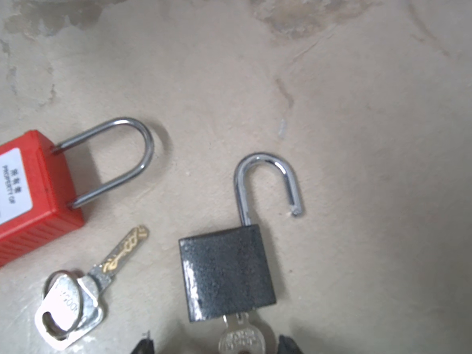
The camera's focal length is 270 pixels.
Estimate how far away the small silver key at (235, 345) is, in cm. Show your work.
Actual size ≈ 1.7 cm
Endpoints: (218, 349), (264, 339)
Apparent size = √((264 - 218)² + (349 - 339)²) = 47 px
Distance from the camera = focal length × actual size / apparent size = 270 × 1.7 / 47 = 9.8 cm
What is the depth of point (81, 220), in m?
0.12
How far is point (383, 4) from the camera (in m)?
0.14
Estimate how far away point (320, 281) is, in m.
0.10
